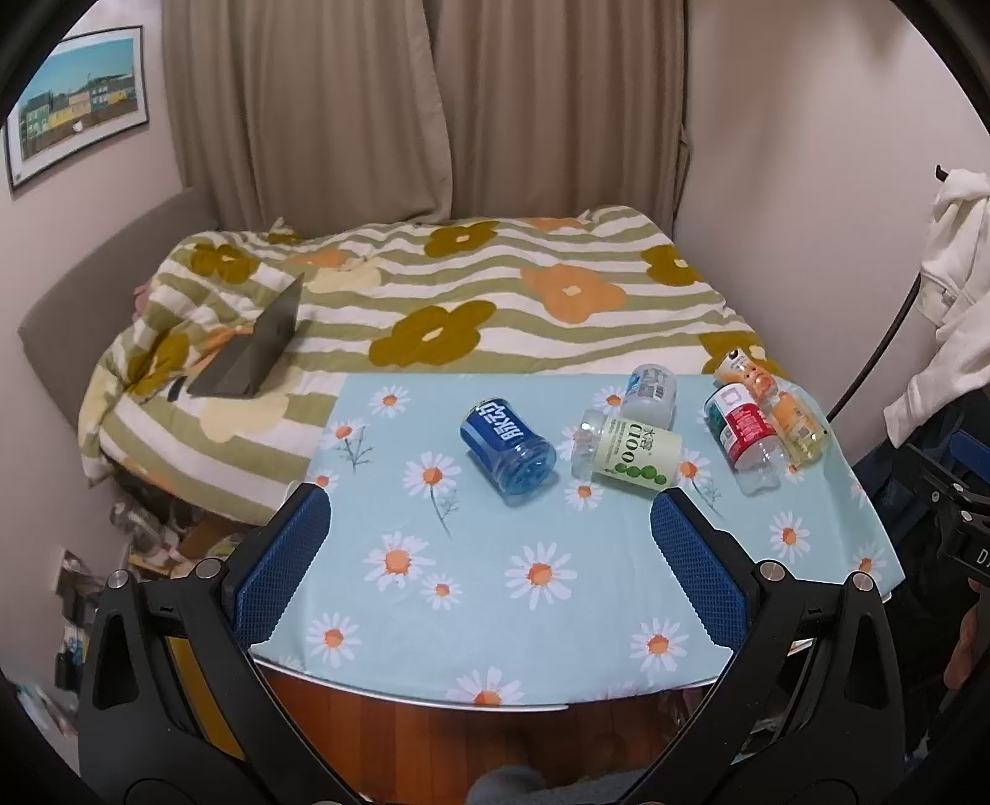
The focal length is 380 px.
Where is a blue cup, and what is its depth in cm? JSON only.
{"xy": [509, 448], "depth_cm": 35.0}
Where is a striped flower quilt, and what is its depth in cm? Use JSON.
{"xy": [464, 298], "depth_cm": 96.3}
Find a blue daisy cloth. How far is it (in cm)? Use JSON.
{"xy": [495, 558], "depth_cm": 32.8}
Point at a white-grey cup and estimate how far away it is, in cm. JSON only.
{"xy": [650, 394], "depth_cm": 39.6}
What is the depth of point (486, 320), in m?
0.871
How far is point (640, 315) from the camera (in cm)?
91.4
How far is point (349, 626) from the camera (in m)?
0.271
